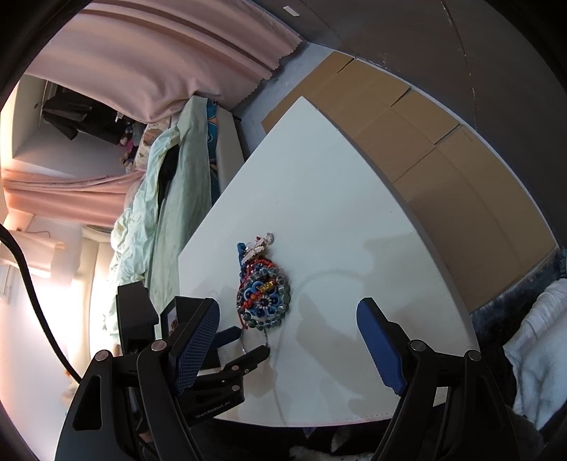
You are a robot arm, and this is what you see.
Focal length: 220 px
1. how much behind the point at (416, 350) is the point at (336, 198)
11.5 centimetres.
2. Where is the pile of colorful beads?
On the white table
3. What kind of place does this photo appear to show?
It appears to be a lived-in room with pink curtains and a white table.
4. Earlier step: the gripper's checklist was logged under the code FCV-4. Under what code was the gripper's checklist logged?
The checklist was logged under the code FCV-4.
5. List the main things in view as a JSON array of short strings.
["white table", "pile of beaded jewelry", "pink curtains", "flattened cardboard", "pale green cloth", "white cloth", "black gripper"]
